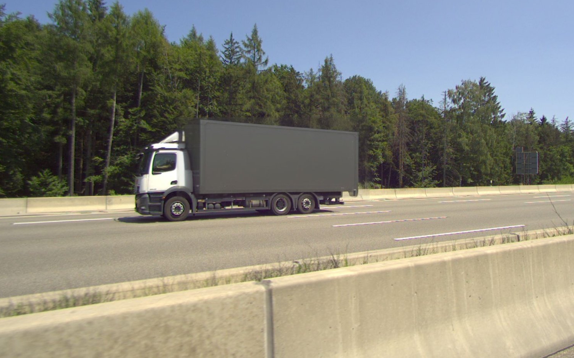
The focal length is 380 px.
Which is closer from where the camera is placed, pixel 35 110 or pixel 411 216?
pixel 411 216

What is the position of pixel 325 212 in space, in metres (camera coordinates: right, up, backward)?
(1.80, -1.49, -17.44)

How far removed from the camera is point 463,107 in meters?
66.2

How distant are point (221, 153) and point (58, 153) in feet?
147

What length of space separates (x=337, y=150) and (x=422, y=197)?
12080 millimetres

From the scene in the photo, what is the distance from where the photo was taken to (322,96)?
184ft

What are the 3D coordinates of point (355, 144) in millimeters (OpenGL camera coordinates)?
(3603, 1721, -19479)

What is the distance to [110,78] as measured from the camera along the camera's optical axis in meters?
46.1

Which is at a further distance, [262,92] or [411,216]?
[262,92]

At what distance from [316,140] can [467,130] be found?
59.4 metres

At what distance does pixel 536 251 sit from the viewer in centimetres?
325

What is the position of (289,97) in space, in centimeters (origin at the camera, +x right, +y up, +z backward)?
(42, 1235, -5897)

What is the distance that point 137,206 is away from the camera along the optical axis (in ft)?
71.4

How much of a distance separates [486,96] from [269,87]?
159ft

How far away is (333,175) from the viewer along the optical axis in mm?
18800

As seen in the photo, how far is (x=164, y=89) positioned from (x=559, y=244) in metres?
48.0

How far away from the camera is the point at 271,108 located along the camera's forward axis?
53.0 metres

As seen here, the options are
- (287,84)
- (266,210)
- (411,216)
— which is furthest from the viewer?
(287,84)

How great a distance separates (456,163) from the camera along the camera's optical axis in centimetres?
7306

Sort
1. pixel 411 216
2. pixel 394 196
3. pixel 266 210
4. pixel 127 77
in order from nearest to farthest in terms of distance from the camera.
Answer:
pixel 411 216, pixel 266 210, pixel 394 196, pixel 127 77

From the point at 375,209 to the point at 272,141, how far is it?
19.8 feet

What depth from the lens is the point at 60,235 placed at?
11603mm

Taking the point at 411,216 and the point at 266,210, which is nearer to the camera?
the point at 411,216
